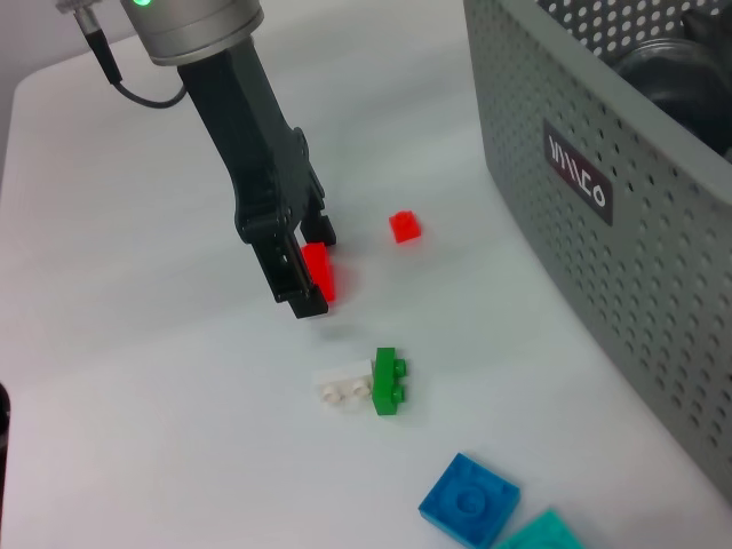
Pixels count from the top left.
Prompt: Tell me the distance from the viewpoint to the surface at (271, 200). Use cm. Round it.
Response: 31 cm, roughly.

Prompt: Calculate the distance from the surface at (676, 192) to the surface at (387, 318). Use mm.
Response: About 197 mm.

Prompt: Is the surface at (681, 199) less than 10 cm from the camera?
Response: no

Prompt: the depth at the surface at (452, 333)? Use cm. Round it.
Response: Depth: 37 cm.

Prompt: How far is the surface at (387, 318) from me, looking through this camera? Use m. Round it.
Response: The surface at (387, 318) sits about 0.39 m away.

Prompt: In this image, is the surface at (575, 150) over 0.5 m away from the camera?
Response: no

